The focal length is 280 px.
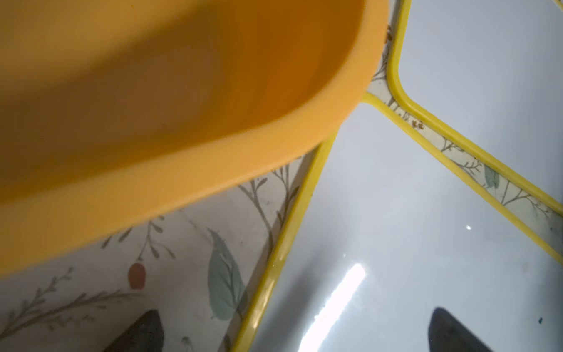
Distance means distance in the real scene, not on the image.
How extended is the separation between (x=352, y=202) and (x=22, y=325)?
129 millimetres

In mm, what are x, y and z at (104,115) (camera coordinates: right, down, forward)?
(-63, -21, 103)

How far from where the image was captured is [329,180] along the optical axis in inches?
5.44

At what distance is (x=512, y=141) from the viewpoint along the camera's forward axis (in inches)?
8.23

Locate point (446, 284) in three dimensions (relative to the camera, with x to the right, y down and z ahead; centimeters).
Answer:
(9.6, 5.9, 16.1)

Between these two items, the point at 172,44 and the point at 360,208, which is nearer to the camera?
the point at 172,44

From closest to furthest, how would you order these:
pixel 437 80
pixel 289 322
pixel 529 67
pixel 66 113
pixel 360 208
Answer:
pixel 66 113 → pixel 289 322 → pixel 360 208 → pixel 437 80 → pixel 529 67

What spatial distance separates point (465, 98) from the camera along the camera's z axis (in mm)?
192

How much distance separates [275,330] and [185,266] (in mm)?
45

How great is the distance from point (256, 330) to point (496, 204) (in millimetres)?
182

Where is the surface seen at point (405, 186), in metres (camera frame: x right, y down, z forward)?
(0.071, 0.005, 0.158)

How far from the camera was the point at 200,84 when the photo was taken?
117mm

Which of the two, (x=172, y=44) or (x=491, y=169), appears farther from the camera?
(x=491, y=169)

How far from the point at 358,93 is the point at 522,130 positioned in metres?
0.238

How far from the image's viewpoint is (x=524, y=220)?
7.94 inches

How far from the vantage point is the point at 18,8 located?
0.096m

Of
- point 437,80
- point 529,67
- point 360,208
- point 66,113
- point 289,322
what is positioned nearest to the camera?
point 66,113

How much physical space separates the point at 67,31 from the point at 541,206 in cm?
31.2

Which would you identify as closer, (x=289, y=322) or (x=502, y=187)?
(x=289, y=322)

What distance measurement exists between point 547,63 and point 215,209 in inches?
13.06

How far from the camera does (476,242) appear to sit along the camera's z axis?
0.176 m

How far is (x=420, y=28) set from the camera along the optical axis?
0.182m

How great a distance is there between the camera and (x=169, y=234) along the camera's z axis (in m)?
0.107
